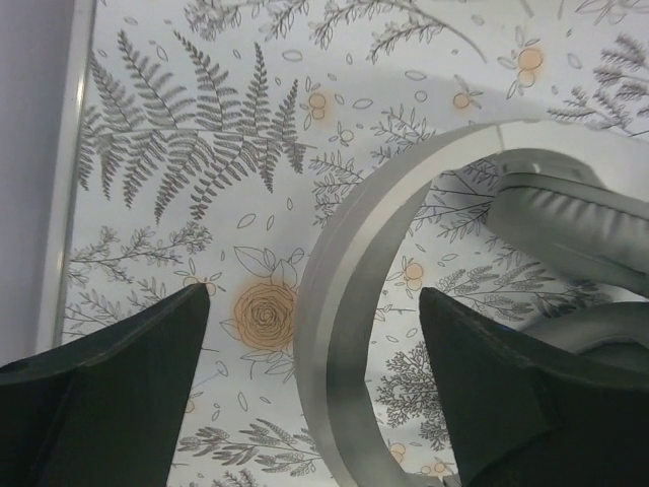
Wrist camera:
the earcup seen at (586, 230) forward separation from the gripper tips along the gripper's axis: 17 mm
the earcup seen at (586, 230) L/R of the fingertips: Right
